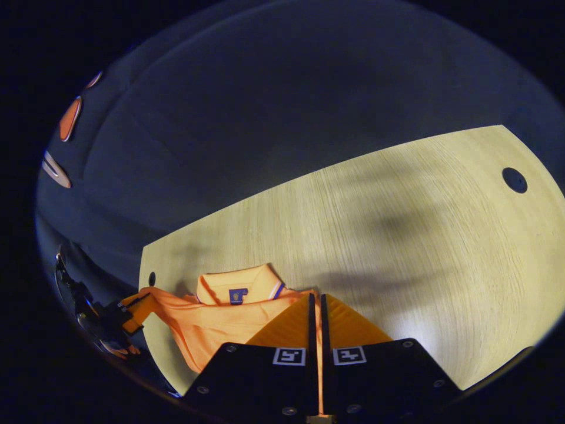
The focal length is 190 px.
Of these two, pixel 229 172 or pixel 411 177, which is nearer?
pixel 411 177

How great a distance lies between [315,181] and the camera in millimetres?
293

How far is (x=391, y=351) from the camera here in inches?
1.98

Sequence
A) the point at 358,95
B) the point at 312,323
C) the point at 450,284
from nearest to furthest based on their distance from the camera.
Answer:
the point at 312,323, the point at 450,284, the point at 358,95

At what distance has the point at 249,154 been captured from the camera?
0.830 ft

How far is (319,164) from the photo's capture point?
0.927 feet

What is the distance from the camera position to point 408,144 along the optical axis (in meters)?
0.240

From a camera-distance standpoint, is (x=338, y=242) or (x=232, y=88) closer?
(x=232, y=88)

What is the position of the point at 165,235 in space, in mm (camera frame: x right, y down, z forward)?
(-343, 73, 466)

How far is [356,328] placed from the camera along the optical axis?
0.083 meters

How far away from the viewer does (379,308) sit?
0.153 meters

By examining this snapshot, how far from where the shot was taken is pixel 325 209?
0.840 ft

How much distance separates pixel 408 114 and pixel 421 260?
21.7cm

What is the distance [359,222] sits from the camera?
22.1 centimetres

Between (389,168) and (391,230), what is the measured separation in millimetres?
112

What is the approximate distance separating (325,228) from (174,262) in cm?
35.5

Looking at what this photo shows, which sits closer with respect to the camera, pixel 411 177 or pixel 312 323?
pixel 312 323

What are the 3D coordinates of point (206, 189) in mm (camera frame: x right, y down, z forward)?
(-137, -44, 317)

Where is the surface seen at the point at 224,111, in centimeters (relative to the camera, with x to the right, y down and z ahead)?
(-7.2, -13.0, 18.3)

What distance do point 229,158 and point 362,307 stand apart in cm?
27.4

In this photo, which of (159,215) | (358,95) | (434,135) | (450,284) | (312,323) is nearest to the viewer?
(312,323)

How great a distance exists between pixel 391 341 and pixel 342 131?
0.255 metres

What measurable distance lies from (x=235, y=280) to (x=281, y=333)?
0.194 meters
